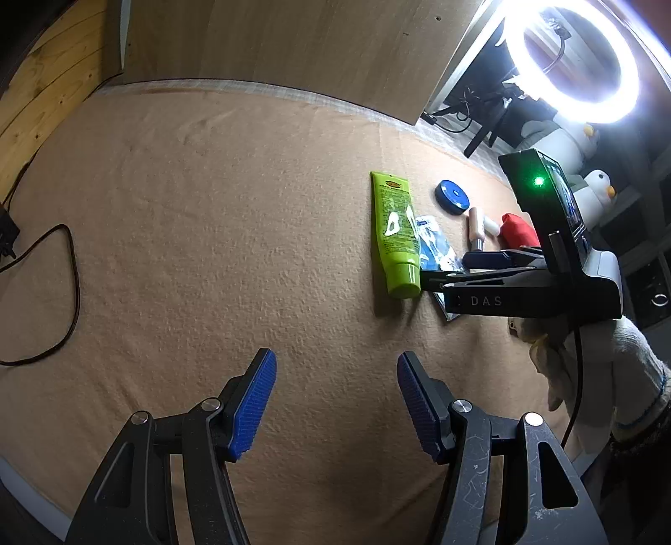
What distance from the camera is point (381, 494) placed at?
14.7 centimetres

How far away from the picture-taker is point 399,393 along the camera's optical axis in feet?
0.608

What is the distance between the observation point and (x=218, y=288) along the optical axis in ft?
0.573

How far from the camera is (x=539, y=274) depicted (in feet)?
0.423

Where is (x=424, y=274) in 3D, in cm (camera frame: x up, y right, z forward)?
(1.0, 7.7, 21.9)

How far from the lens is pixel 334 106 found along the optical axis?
0.327 m

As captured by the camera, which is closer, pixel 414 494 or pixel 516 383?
pixel 414 494

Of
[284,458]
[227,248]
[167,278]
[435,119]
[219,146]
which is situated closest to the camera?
[284,458]

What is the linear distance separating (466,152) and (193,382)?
0.519 meters

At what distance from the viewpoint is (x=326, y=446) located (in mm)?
154

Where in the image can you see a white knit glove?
(603, 377)

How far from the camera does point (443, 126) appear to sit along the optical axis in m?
0.418

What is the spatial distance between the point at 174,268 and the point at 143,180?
0.113 m

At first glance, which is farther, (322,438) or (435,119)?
(435,119)

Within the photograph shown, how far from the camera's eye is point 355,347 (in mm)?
190

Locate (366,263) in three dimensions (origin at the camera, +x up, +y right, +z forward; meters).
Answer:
(0.019, 0.025, 0.222)

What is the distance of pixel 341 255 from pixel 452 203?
0.172 meters

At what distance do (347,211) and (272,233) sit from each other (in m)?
0.077
